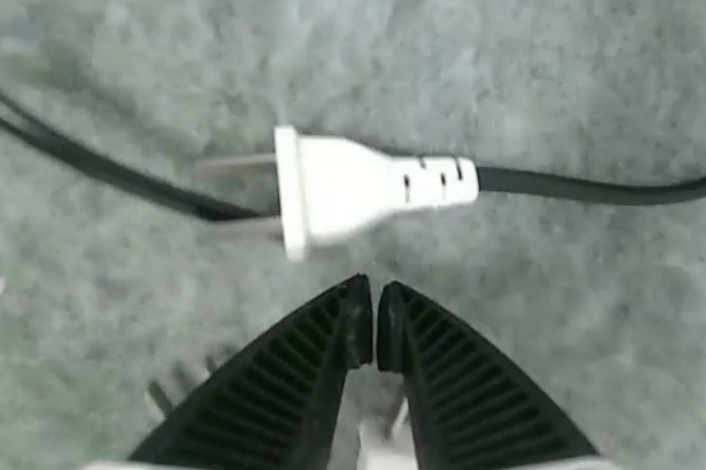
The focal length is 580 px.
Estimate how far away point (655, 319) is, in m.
0.179
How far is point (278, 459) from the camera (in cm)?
8.3
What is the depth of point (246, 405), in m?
0.090
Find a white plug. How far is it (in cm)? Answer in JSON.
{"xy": [340, 185], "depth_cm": 13.2}
